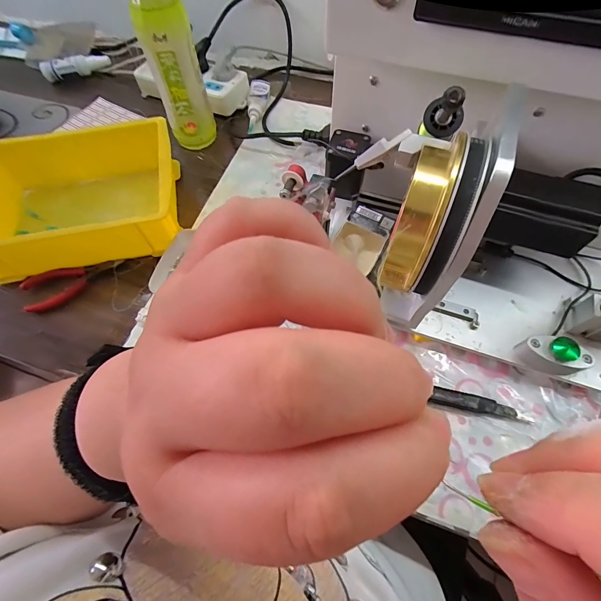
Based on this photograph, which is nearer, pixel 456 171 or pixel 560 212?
pixel 456 171

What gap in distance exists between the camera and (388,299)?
346 mm

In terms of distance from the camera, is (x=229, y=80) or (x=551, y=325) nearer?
(x=551, y=325)

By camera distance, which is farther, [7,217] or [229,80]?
[229,80]

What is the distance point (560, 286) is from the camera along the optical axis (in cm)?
37.1

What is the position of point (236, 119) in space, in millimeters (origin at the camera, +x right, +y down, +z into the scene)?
(-106, -299, 549)

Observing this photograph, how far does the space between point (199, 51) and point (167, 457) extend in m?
0.645

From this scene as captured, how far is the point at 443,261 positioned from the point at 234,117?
0.480 m

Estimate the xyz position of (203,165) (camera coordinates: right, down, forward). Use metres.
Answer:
(-0.149, -0.208, 0.513)

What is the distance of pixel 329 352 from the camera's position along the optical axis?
0.193 feet

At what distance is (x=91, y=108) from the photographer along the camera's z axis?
570 millimetres

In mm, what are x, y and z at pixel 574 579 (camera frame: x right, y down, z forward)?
(50, 51, 61)

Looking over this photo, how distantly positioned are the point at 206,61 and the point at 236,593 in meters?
0.672

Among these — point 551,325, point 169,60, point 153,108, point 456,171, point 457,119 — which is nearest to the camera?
point 456,171

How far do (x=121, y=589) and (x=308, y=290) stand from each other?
0.569ft

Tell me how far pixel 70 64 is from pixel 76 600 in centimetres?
80.3

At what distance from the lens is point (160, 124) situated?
43.7 centimetres

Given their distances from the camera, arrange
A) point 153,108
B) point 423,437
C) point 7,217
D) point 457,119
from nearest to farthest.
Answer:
point 423,437 < point 457,119 < point 7,217 < point 153,108

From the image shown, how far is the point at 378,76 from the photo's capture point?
0.321 m

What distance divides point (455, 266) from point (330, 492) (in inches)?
8.18

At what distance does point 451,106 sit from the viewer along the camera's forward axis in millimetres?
216

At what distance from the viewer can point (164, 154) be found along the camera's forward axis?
0.432m

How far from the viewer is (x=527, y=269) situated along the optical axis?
38.4cm
